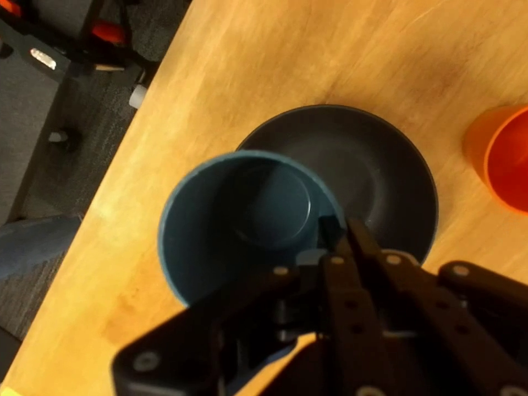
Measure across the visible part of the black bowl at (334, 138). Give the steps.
Real size ≈ 14.2 cm
Edges: (281, 114), (437, 220)
Size in the image = √((437 − 281)² + (220 − 114)²) = 189 px
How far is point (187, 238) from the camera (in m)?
0.18
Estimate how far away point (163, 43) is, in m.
1.08
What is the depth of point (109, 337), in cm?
46.7
